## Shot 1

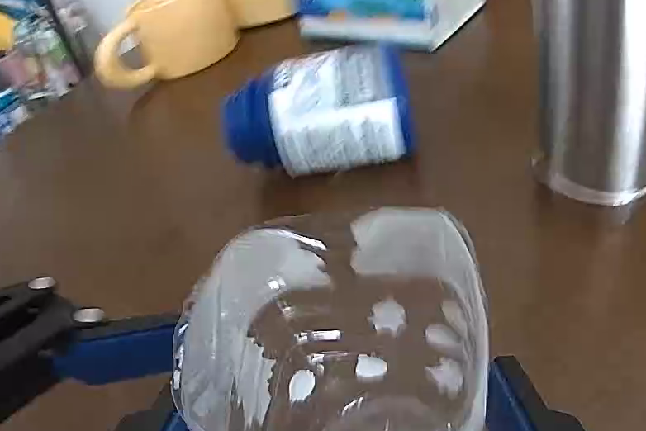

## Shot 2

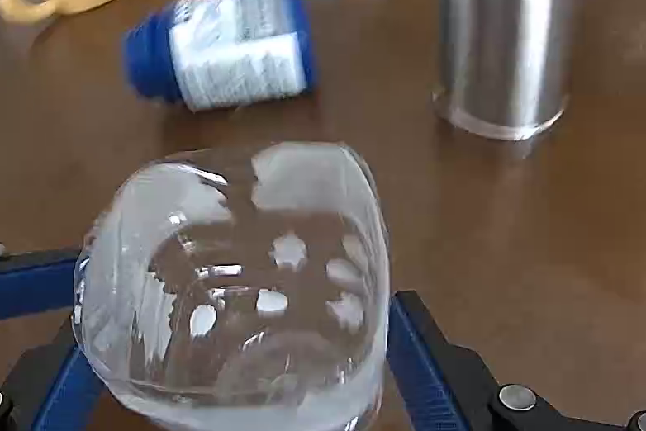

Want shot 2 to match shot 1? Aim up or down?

Up

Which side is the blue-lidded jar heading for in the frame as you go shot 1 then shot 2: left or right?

Left

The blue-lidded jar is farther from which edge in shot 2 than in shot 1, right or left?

Right

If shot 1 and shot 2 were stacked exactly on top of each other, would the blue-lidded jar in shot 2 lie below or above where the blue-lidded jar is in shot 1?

Above

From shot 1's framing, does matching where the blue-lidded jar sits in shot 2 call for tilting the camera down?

Yes

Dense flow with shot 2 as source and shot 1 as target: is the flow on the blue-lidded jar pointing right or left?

Right

